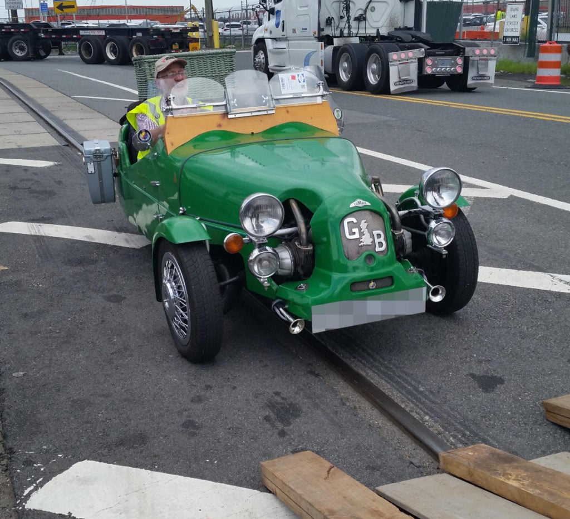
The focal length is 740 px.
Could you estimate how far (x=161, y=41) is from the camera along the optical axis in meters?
28.1

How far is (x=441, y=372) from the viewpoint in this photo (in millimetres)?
3992

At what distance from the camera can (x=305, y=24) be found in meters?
17.9

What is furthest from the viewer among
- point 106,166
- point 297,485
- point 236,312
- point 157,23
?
point 157,23

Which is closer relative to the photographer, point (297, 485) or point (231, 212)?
point (297, 485)

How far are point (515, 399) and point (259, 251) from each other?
1492 mm

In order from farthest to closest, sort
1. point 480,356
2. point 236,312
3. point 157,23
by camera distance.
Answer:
point 157,23 → point 236,312 → point 480,356

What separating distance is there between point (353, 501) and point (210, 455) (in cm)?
87

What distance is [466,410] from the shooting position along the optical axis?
11.9 feet

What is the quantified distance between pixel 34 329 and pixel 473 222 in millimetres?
3971

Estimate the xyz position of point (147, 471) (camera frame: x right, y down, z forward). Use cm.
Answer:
(-59, 92, 318)

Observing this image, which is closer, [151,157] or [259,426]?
[259,426]

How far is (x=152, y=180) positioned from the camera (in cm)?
519

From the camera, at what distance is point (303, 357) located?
4230mm

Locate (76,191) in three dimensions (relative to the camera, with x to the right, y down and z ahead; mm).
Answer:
(-2326, -755, 8219)

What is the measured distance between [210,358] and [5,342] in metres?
1.34

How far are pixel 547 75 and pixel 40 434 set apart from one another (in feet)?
53.8

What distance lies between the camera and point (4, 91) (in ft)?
58.2

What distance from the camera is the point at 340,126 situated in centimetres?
551

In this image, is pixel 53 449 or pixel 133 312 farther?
pixel 133 312

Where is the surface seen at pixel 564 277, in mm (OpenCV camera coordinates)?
(2012, 130, 5309)

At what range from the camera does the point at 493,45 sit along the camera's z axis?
74.8ft

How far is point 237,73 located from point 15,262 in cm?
241
